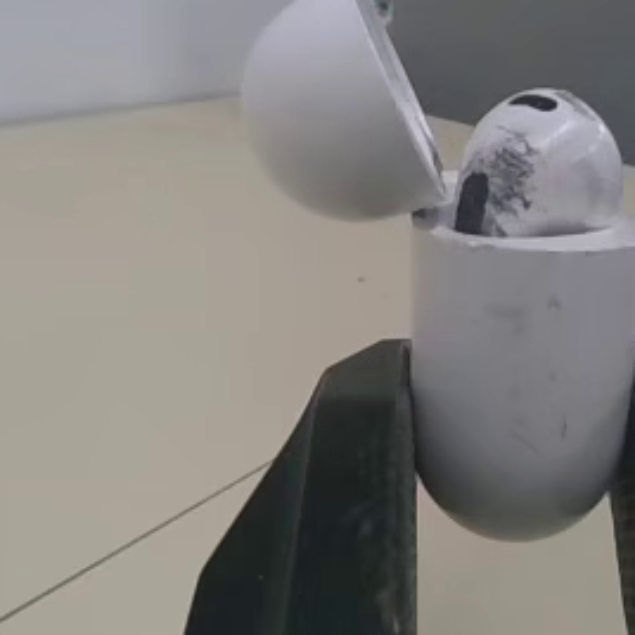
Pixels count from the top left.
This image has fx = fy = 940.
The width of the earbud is 1.3 centimetres.
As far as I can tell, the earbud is 7.5 centimetres from the camera.
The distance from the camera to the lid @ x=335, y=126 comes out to 7.3 centimetres.
